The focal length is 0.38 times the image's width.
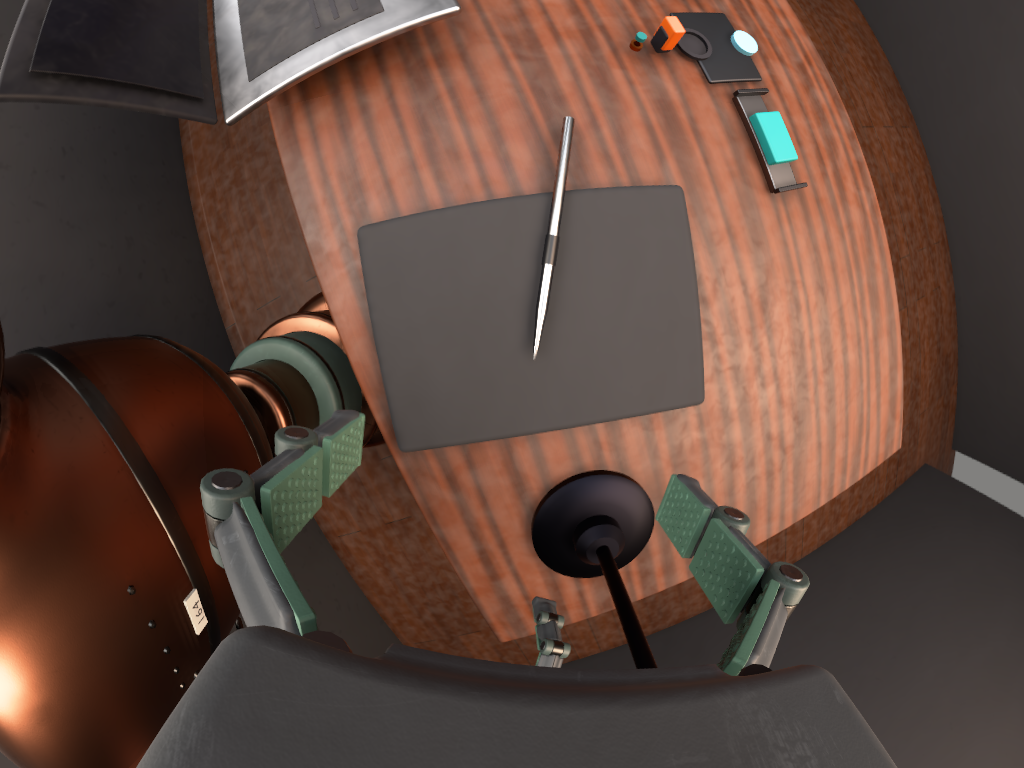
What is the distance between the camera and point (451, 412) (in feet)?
1.810

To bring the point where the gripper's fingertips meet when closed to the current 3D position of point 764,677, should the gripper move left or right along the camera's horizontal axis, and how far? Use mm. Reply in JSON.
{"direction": "right", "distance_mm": 35}

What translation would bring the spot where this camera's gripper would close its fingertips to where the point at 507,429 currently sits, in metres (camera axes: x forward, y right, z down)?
(0.393, -0.009, 0.027)

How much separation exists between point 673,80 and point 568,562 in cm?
82.2

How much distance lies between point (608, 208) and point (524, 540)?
53.6 centimetres

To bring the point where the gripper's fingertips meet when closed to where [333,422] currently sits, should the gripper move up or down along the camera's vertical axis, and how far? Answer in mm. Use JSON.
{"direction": "up", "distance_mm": 23}

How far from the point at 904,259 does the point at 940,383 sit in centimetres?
92.4

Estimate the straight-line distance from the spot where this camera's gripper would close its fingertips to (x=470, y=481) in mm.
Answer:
456

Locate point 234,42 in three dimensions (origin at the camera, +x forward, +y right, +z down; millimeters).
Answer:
(321, -416, -512)

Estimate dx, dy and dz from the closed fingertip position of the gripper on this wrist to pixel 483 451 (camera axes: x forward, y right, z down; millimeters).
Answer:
(425, -46, 64)

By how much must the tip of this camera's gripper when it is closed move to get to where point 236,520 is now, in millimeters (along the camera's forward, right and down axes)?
(-91, -70, -5)

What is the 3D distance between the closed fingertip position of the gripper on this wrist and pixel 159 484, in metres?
0.283

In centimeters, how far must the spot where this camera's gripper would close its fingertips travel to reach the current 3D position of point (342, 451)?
7.4

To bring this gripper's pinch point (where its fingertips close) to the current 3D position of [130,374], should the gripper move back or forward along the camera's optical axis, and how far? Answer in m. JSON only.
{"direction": "forward", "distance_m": 0.073}

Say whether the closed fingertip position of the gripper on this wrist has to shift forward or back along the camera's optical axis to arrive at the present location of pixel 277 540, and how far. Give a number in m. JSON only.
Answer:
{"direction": "back", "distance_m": 0.073}

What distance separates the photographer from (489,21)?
0.438m

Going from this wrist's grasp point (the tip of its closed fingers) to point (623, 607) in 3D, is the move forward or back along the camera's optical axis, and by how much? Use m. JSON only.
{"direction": "forward", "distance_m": 0.253}

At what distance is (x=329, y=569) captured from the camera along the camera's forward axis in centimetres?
137.3

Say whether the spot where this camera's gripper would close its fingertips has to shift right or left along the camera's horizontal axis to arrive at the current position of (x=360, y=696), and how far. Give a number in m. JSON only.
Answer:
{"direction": "left", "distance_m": 0.019}

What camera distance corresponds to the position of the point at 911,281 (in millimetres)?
1266
